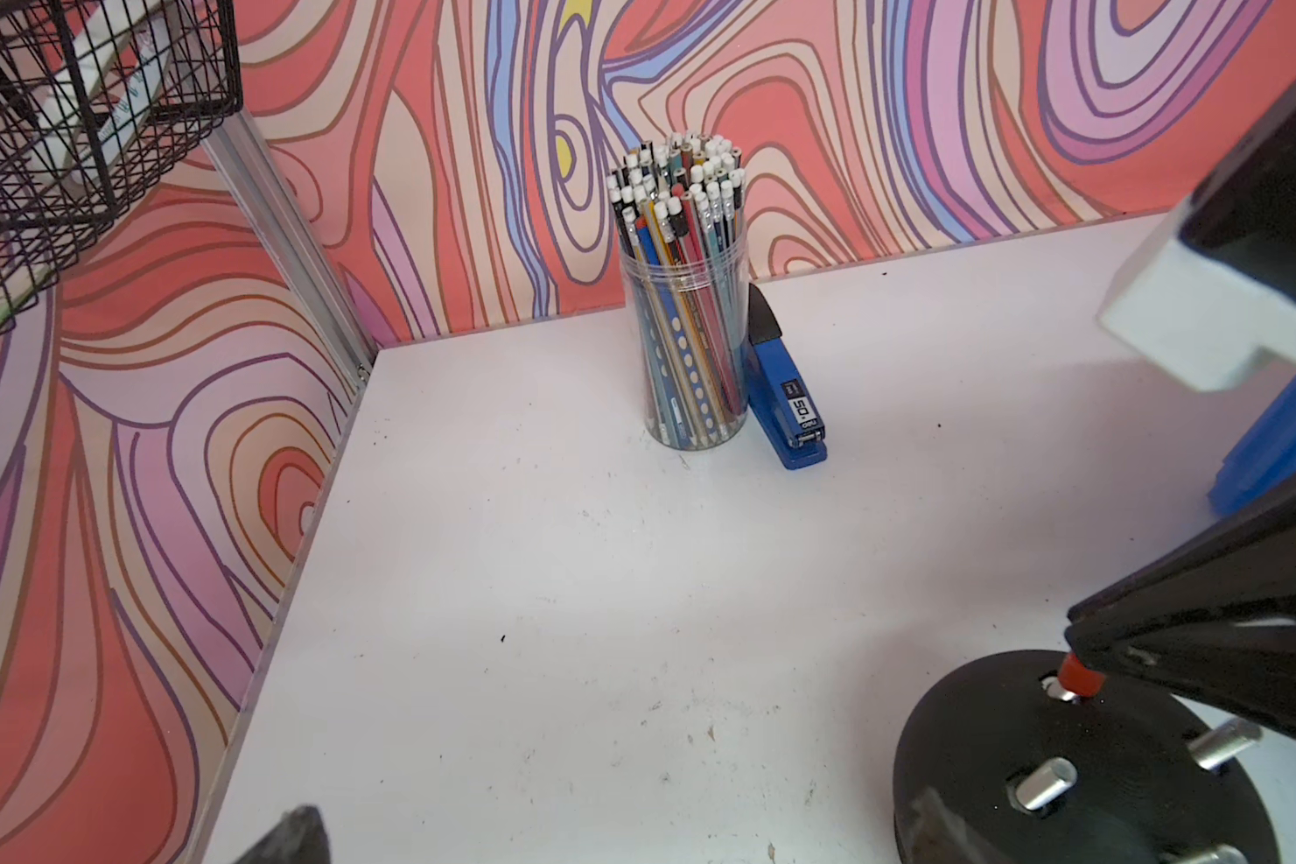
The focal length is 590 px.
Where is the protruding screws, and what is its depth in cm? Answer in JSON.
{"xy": [1046, 785], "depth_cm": 19.6}
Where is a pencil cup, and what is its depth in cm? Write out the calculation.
Location: (686, 292)
Edges: (630, 295), (748, 290)
Size in pixels = sqrt((748 - 630)**2 + (295 - 290)**2) = 118 px
Physical size ~ 7.9 cm
Distance = focal length * physical size / size in pixels = 590 * 7.9 / 118 = 39.5 cm
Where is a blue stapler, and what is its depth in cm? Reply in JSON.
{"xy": [782, 392], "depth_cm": 43.1}
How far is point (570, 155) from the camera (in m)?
0.535
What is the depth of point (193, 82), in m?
0.287
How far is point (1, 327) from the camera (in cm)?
19.3
